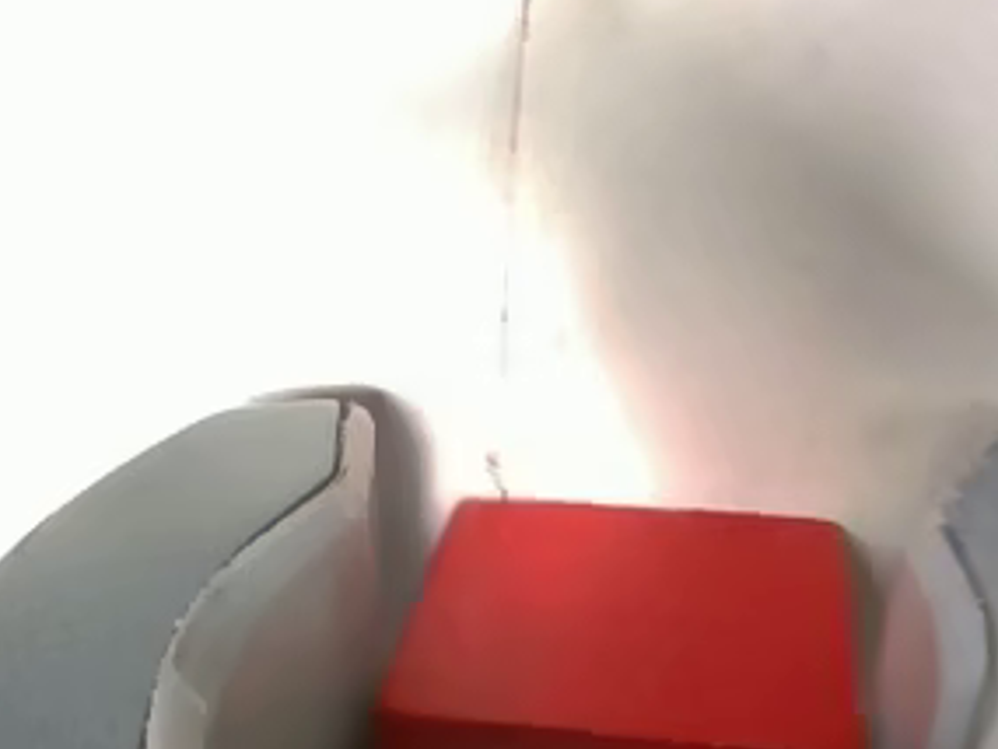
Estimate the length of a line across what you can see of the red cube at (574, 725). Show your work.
Physical size ≈ 3.9 cm
Edges: (378, 732), (860, 715)
Apparent size = √((860 − 378)² + (732 − 715)²) = 482 px
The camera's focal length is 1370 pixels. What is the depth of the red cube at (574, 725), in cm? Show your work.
Depth = focal length × physical size / apparent size = 1370 × 3.9 / 482 = 11.1 cm
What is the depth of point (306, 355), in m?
0.14
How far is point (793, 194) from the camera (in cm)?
12.3
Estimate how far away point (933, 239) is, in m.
0.12
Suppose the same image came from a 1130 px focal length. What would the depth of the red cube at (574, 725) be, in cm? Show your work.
Depth = focal length × physical size / apparent size = 1130 × 3.9 / 482 = 9.1 cm
